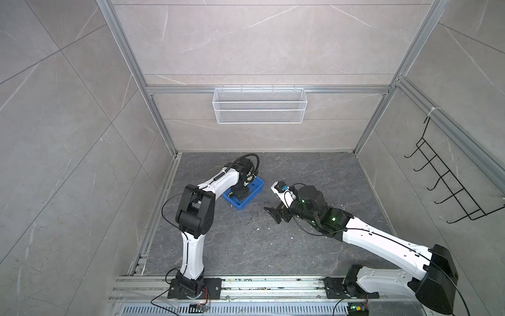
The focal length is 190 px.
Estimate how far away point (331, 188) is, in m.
1.064
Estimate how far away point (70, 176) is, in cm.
58.0
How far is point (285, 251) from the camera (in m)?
0.846
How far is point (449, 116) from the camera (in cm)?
68.3
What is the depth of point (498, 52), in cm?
54.9
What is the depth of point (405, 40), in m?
0.801
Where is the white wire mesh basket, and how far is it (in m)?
(241, 103), 0.929 m
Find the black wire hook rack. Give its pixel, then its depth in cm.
(467, 215), 60.7 cm
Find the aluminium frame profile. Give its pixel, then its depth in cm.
(107, 7), 68.9 cm
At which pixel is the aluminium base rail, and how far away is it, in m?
(248, 296), 0.740 m
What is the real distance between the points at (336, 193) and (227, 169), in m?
0.654
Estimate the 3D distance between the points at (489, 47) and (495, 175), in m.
0.385
